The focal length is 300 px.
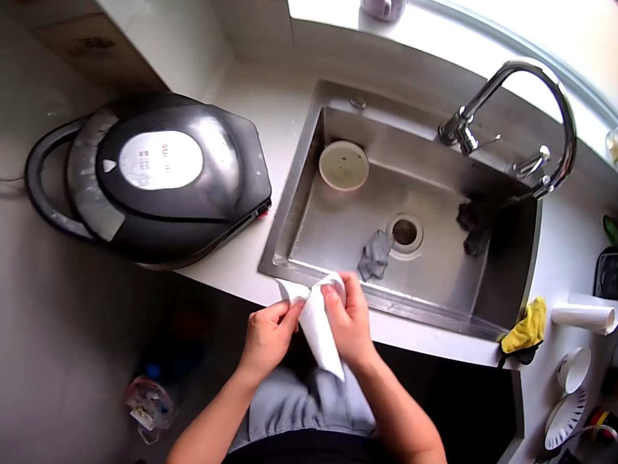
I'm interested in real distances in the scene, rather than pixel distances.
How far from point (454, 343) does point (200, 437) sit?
517 mm

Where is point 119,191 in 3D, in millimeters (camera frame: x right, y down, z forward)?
(-267, -57, 358)

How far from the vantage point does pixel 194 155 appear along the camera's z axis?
16.64 inches

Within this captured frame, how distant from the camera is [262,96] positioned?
0.62 meters

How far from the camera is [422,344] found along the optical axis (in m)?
0.55

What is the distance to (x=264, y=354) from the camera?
0.36 m

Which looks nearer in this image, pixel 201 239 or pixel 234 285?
pixel 201 239

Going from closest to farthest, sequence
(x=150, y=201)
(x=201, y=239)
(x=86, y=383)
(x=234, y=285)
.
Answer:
(x=150, y=201) < (x=201, y=239) < (x=234, y=285) < (x=86, y=383)

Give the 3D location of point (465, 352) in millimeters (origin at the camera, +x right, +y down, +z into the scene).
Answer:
(358, 260, 550)

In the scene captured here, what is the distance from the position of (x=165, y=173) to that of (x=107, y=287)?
0.51 meters

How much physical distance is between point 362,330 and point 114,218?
37.5cm

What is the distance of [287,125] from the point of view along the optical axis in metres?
0.62

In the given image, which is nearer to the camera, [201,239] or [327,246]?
[201,239]

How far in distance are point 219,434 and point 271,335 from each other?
166 mm

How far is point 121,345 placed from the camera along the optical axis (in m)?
0.84

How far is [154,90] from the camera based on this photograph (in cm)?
44.2

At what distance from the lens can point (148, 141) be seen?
38.8cm

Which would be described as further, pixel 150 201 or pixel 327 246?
pixel 327 246

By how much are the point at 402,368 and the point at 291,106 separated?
179.9 centimetres

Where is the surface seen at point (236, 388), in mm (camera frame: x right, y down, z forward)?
(-87, 209, 345)

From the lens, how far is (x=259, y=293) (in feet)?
1.86

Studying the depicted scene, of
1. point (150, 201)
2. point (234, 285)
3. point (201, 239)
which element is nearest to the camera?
point (150, 201)

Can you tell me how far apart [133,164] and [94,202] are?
0.271ft
